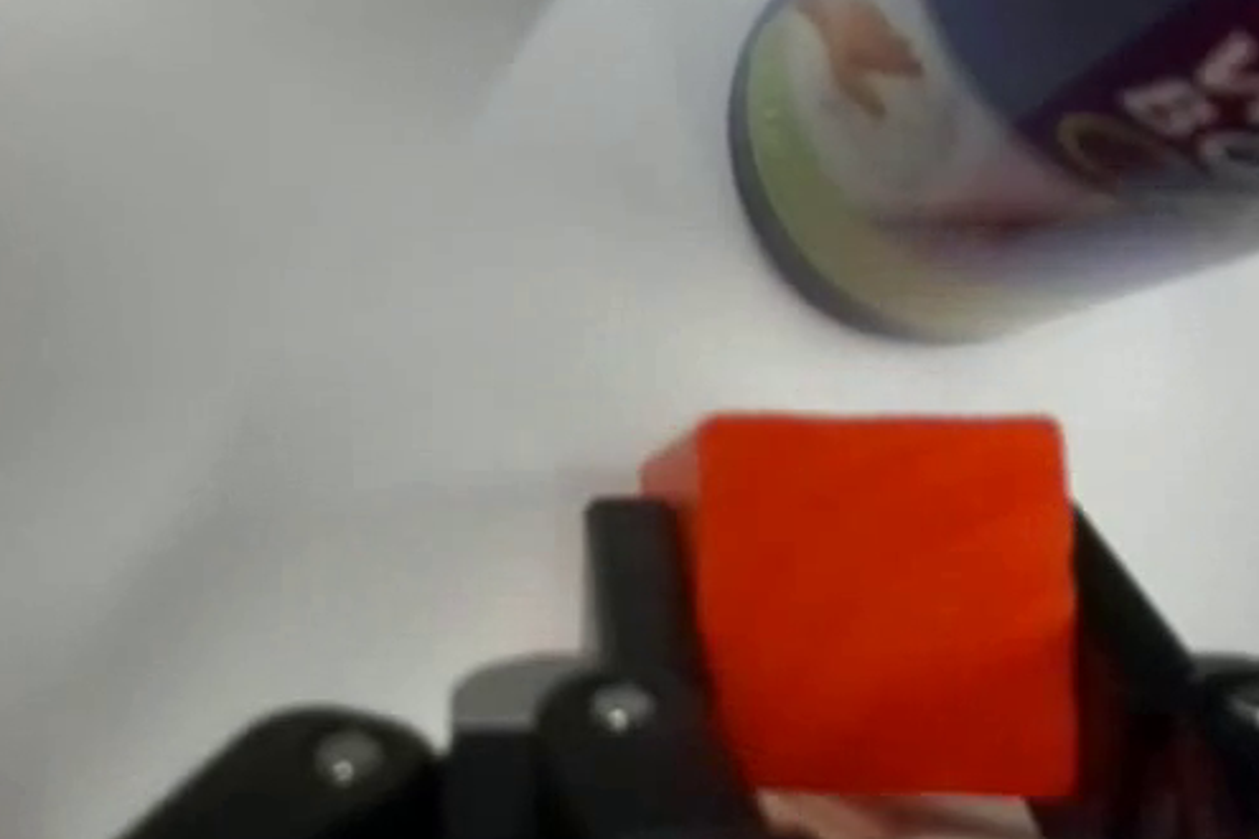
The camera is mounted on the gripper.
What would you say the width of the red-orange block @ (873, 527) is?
About 2.9 cm
